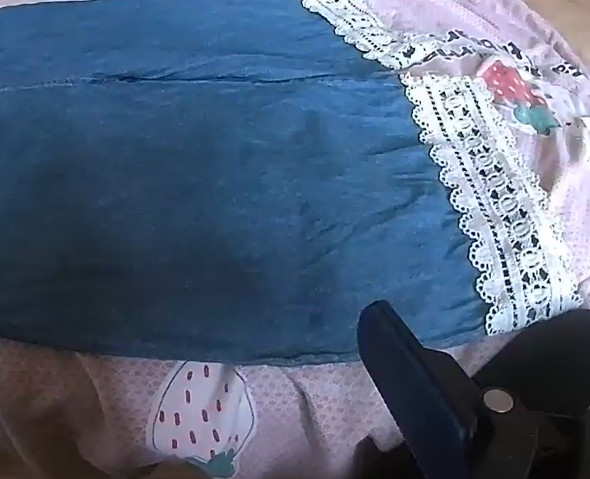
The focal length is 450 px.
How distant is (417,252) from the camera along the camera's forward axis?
9.00 inches

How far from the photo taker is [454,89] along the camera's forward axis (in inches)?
12.39

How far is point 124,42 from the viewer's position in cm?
32.4

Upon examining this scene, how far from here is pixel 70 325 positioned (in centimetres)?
18.2

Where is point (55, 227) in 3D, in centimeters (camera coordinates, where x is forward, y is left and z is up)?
(20.4, 12.1, 0.4)

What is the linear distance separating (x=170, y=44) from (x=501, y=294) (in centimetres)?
30.9

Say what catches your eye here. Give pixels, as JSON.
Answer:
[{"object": "bedsheet", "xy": [583, 169]}]

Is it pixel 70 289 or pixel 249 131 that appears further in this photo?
pixel 249 131

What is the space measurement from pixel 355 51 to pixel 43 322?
0.333 metres

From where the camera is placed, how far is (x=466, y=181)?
10.63 inches

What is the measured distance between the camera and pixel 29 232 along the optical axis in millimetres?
200

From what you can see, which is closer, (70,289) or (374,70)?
(70,289)

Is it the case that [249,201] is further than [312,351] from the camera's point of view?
Yes

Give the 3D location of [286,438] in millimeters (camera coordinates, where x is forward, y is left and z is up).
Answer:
(207, -1, -98)

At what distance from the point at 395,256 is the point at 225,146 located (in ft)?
0.371

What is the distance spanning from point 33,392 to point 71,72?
22.8 cm

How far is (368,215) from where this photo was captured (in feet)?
0.767

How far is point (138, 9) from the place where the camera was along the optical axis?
0.369m
